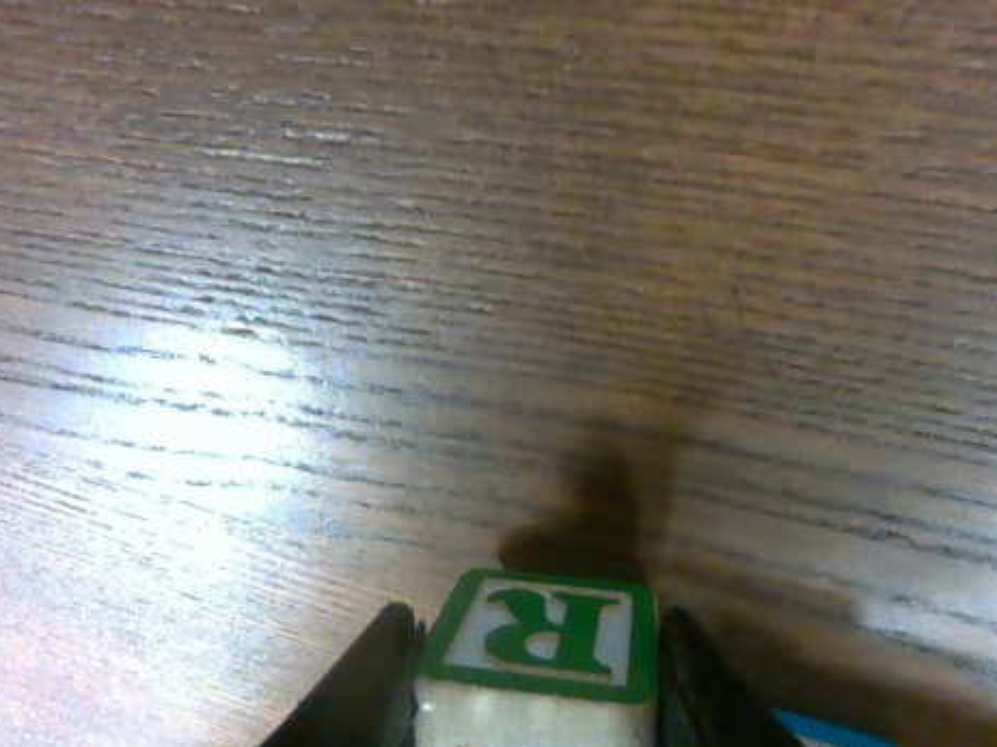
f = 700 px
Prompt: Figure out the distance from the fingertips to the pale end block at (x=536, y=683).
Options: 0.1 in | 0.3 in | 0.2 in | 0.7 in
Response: 0.7 in

